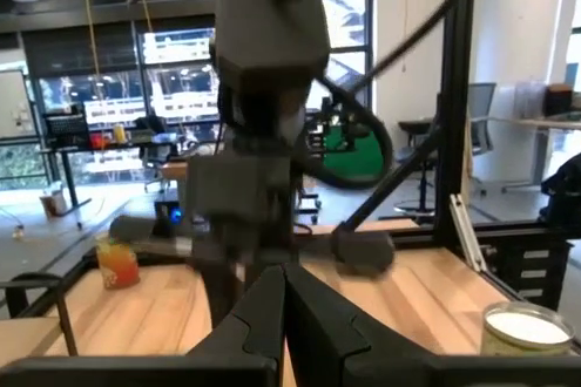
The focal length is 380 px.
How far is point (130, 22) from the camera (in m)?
4.324
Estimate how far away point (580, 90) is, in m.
3.725
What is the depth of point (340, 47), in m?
4.599
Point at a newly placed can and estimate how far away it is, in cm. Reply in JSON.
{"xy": [527, 330], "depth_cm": 33.4}
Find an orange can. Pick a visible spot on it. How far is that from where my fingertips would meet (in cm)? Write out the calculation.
Where the fingertips would meet: at (280, 281), depth ≈ 11.0 cm
Orange can: at (117, 259), depth ≈ 67.0 cm
Ahead = object depth - fingertip depth = 67.0 - 11.0 = 56.0 cm
Right of the fingertips ≈ -23.5 cm
Down from the fingertips ≈ 6.0 cm
Straight-line distance = sqrt(ahead^2 + right^2 + down^2) = sqrt(56.0^2 + (-23.5)^2 + 6.0^2) = 61.0 cm
